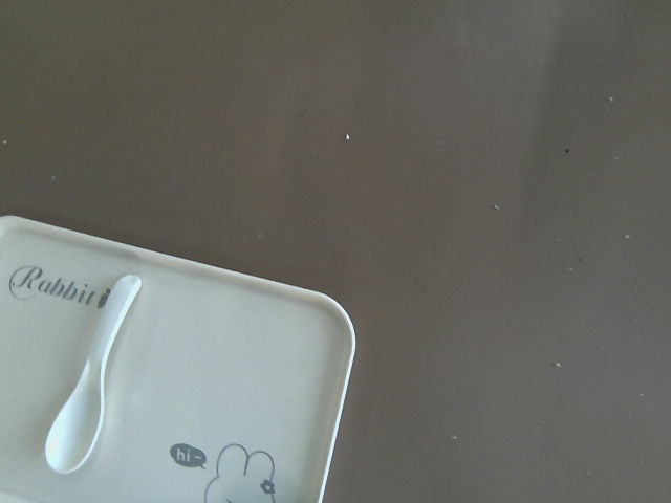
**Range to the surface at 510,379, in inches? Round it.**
13 in

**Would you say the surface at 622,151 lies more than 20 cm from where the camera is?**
Yes

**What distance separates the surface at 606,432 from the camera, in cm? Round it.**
33 cm

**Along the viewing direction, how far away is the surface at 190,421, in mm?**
331 mm

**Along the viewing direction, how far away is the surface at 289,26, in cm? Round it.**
36 cm

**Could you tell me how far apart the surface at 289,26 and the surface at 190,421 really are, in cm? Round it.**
29 cm

